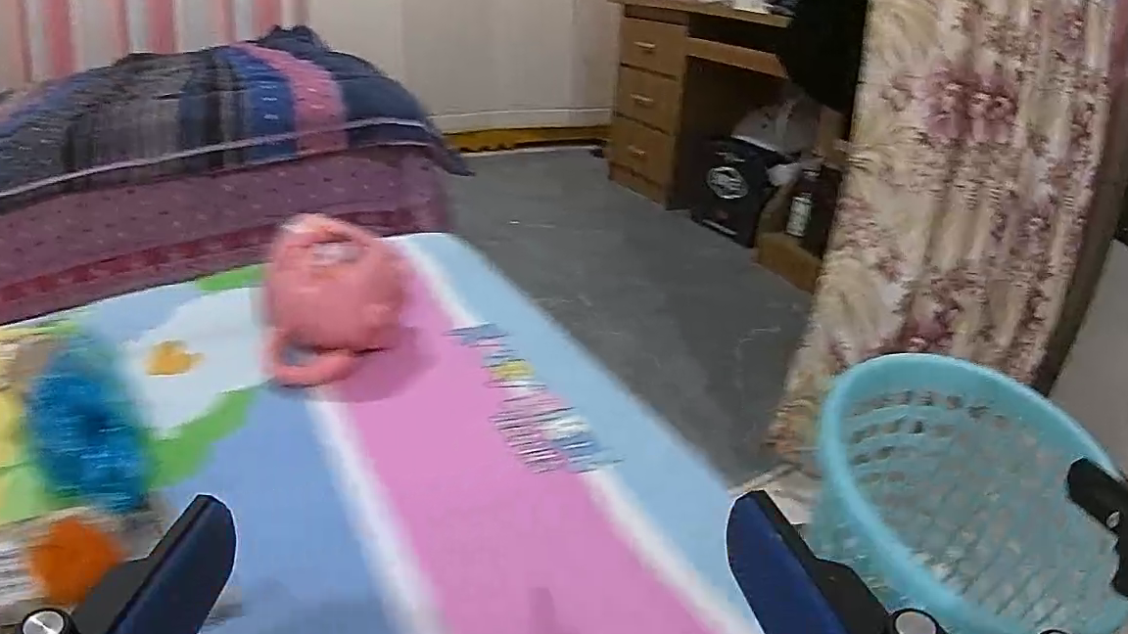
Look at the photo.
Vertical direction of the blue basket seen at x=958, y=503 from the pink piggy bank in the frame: down
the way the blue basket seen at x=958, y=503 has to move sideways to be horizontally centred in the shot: left.
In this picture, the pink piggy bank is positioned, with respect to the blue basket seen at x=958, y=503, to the left.
